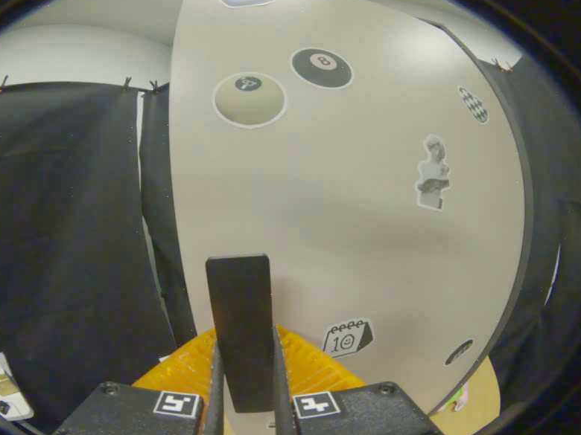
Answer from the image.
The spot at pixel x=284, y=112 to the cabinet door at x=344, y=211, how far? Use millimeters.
99 mm
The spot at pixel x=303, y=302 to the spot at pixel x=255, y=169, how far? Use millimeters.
120 mm
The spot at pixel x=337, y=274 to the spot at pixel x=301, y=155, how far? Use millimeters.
108 mm
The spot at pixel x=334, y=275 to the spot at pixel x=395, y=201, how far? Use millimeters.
87 mm
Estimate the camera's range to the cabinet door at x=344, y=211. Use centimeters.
18.1 cm
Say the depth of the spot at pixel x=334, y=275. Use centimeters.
17.9 cm
